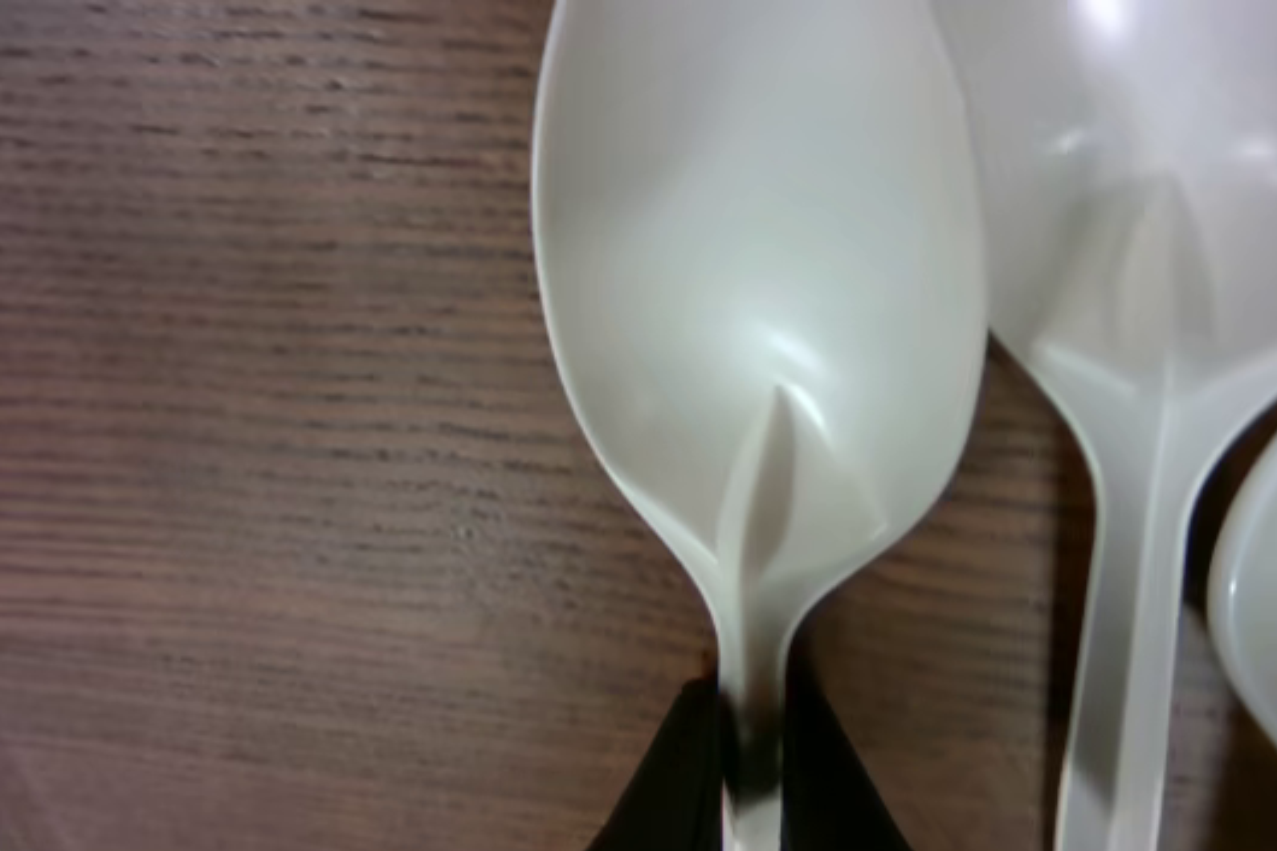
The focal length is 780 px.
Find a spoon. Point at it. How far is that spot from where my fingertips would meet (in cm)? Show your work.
Where the fingertips would meet: pixel (750, 718), depth ≈ 9.5 cm
Spoon: pixel (762, 230), depth ≈ 6.8 cm
Forward = object depth - fingertip depth = 6.8 - 9.5 = -2.7 cm
Right of the fingertips ≈ 0.1 cm
Down from the fingertips ≈ -5.2 cm
Distance = sqrt(forward^2 + right^2 + down^2) = sqrt((-2.7)^2 + 0.1^2 + (-5.2)^2) = 5.9 cm
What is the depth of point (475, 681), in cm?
10.0
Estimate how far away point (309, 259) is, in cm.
7.7
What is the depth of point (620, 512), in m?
0.086
